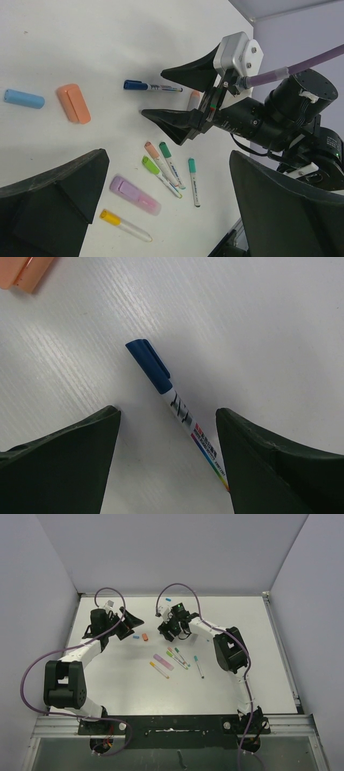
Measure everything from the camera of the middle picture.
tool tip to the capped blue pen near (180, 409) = 0.01 metres
